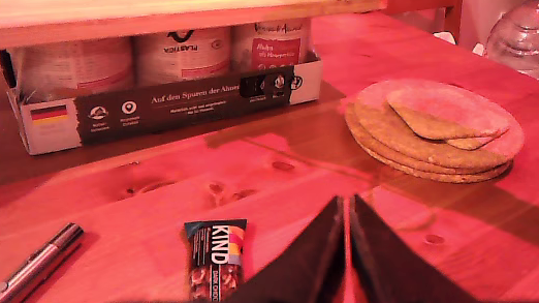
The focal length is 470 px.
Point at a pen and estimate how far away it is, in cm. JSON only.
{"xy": [35, 268], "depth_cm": 30.0}
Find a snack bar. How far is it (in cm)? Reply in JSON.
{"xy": [216, 258], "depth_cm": 32.4}
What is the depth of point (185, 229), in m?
0.357
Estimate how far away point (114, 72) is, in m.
0.442
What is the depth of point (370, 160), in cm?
48.4
